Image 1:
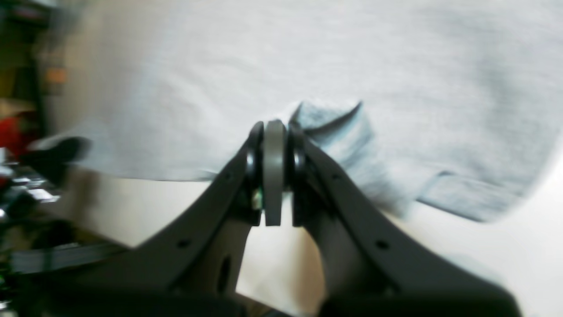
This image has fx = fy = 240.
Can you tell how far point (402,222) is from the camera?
around 154mm

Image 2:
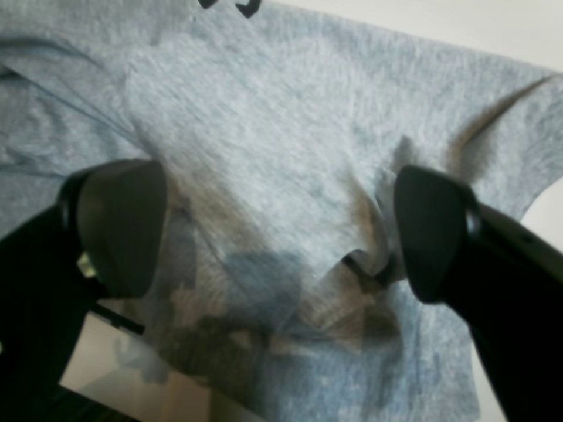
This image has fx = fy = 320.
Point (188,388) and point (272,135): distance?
around 159mm

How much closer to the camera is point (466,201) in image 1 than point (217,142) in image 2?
39mm

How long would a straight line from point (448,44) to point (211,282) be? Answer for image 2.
around 181mm

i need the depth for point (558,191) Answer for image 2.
around 166mm

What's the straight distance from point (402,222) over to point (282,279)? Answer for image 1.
around 113mm

